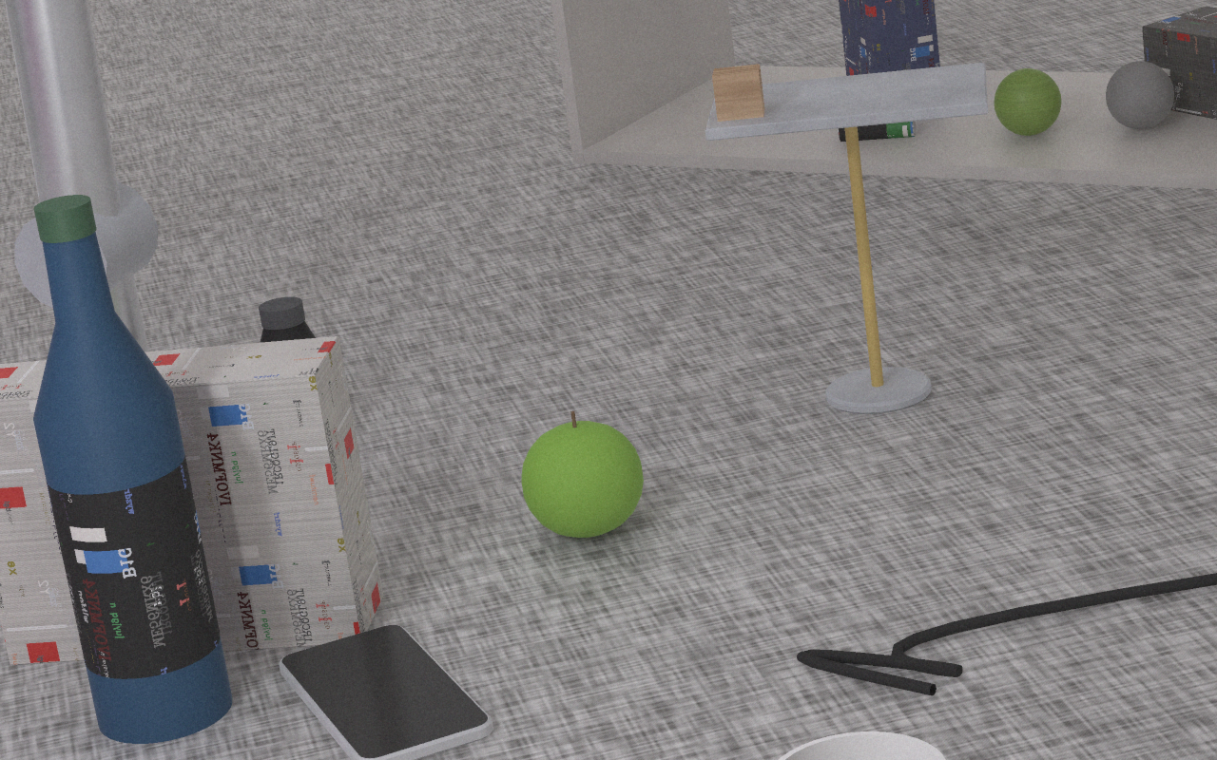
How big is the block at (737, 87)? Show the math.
Physical span ≈ 3.4 cm
Edge pixels: (735, 67), (741, 119)
Apparent span = √((741 − 735)² + (119 − 67)²) = 52 px
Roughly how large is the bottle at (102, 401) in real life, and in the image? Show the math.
Physical span ≈ 30.7 cm
Edge pixels: (59, 196), (173, 739)
Apparent span = √((173 − 59)² + (739 − 196)²) = 555 px
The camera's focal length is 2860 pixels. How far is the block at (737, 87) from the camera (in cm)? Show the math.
Distance = focal length × physical span ÷ apparent span = 2860 × 3.4 ÷ 52 = 187.0 cm
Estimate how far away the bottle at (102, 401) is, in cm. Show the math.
Distance = focal length × physical span ÷ apparent span = 2860 × 30.7 ÷ 555 = 158.2 cm
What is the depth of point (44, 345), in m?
2.27
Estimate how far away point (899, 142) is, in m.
2.46
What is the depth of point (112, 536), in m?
1.53
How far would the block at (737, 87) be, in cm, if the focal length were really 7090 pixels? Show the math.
Distance = focal length × physical span ÷ apparent span = 7090 × 3.4 ÷ 52 = 463.6 cm
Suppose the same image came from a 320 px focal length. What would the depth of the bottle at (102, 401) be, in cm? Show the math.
Distance = focal length × physical span ÷ apparent span = 320 × 30.7 ÷ 555 = 17.7 cm
